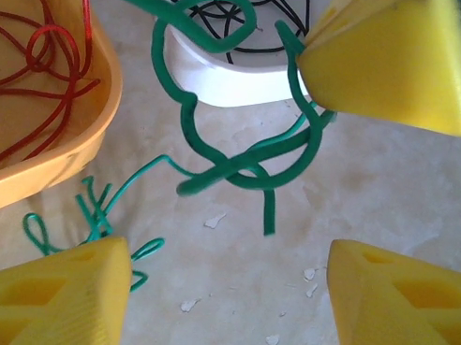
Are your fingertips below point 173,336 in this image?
No.
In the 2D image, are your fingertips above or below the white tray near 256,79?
Below.
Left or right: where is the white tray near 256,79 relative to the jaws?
Right.
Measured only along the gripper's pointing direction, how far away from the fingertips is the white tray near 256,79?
Around 15.4 centimetres.
